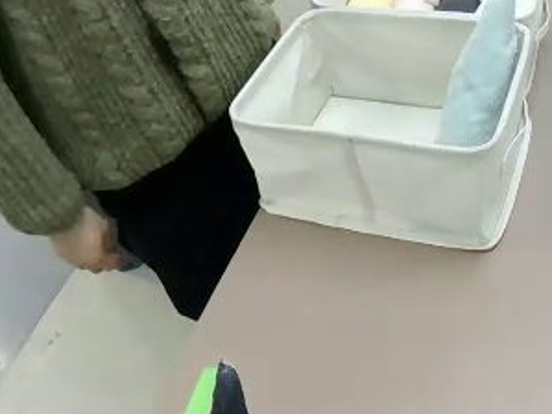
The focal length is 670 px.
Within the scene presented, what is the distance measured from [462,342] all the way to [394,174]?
0.17m

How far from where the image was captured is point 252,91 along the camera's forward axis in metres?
0.72

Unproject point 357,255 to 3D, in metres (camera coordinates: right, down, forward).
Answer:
(0.084, 0.052, 0.698)

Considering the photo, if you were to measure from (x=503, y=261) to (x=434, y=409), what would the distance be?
0.18 meters

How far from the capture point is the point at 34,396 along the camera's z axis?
5.743 feet

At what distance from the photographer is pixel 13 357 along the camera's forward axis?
6.131ft

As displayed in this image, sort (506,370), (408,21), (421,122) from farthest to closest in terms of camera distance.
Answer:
1. (421,122)
2. (408,21)
3. (506,370)

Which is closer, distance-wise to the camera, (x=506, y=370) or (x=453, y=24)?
(x=506, y=370)

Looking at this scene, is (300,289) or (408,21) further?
(408,21)

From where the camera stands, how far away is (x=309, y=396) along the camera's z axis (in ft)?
1.98

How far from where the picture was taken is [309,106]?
827mm

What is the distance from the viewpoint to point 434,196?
0.64m

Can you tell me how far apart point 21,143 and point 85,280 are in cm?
149.2

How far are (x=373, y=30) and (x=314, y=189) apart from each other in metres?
0.22

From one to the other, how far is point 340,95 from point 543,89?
0.27 meters

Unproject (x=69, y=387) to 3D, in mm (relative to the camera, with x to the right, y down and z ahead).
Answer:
(-576, 494, 1749)

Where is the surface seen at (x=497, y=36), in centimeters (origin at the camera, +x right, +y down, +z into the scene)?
(21.8, -16.9, 62.3)

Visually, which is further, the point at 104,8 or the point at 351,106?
the point at 351,106

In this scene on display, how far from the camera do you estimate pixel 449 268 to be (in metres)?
0.66

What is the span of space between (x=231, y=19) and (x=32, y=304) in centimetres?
152.3

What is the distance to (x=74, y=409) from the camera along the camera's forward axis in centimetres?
169.0

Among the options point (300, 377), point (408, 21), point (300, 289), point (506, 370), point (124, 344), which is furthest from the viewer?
point (124, 344)

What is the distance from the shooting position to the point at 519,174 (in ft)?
2.31
